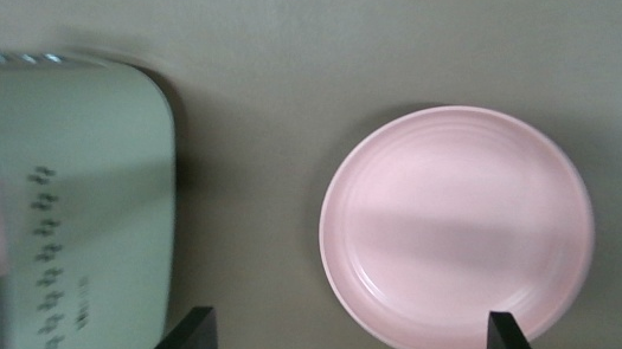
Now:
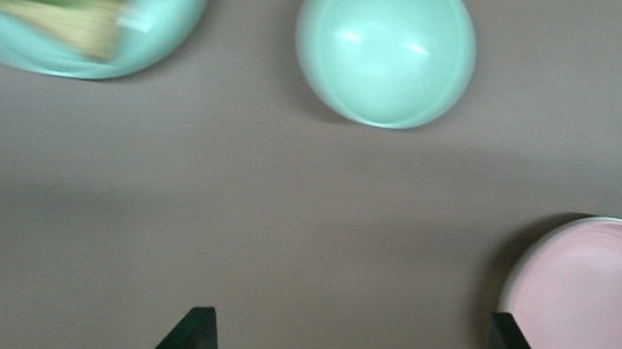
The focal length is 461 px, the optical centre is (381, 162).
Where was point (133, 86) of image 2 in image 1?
out of view
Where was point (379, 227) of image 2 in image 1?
out of view
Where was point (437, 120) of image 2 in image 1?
out of view
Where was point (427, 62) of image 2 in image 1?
out of view
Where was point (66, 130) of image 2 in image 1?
[488, 34]
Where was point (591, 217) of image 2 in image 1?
out of view
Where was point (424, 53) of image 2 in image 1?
out of view
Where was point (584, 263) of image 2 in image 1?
out of view
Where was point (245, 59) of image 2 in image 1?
out of view
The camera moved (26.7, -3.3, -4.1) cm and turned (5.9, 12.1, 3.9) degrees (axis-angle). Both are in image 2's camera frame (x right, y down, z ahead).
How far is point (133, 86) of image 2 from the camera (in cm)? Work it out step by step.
Match in image 1: out of view, so can't triangulate
Estimated depth ≈ 39.1 cm
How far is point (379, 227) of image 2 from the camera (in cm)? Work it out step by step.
Match in image 1: out of view, so can't triangulate
Estimated depth ≈ 43.9 cm
